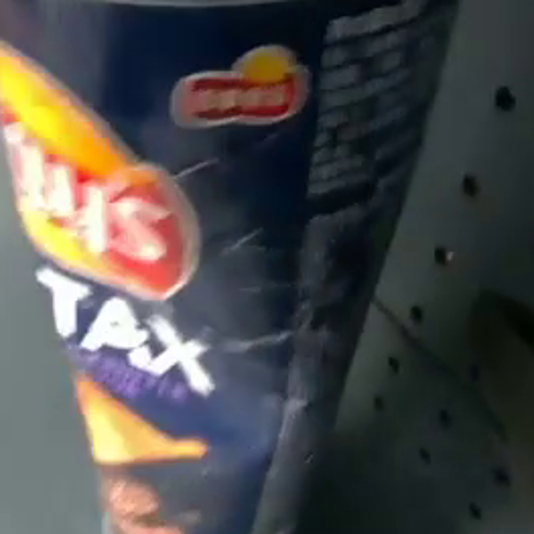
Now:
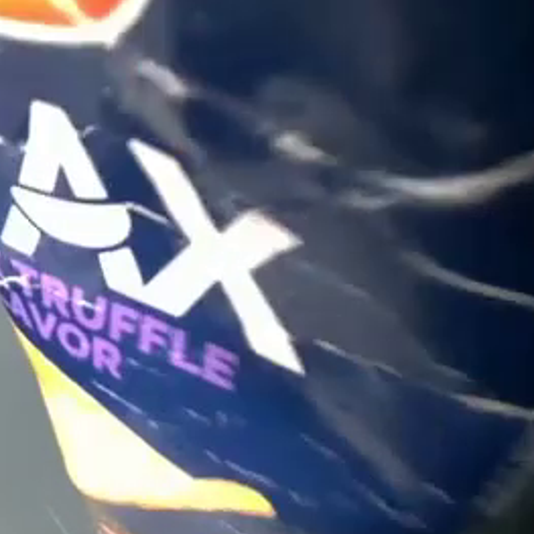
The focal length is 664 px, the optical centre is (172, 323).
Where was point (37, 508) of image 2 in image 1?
[50, 495]
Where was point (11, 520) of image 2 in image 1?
[31, 505]
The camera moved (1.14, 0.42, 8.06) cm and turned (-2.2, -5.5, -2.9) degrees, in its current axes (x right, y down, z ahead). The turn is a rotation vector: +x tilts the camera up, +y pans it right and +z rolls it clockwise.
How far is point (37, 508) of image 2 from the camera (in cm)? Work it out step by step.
Same point in image 1: (50, 495)
Lens distortion: small
Without the rotation = (50, 495) rotated by (2.2, 5.5, 2.9) degrees = (108, 461)
Parallax in x = 108 − 37 = 71 px
Pixels from centre = 108 − 172 = -64 px
Depth = (focal length × move right − pixels from centre × move ahead) ÷ parallax = (664 × 1.14 − (-64) × 8.06) ÷ 71 = (756.96 − (-515.84)) ÷ 71 = 1272.8 ÷ 71 = 17.9 cm
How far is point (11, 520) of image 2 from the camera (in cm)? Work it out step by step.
Same point in image 1: (31, 505)
Lens distortion: small
Without the rotation = (31, 505) rotated by (2.2, 5.5, 2.9) degrees = (89, 470)
Parallax in x = 89 − 11 = 78 px
Pixels from centre = 89 − 172 = -83 px
Depth = (focal length × move right − pixels from centre × move ahead) ÷ parallax = (664 × 1.14 − (-83) × 8.06) ÷ 78 = (756.96 − (-668.98)) ÷ 78 = 1425.94 ÷ 78 = 18.3 cm
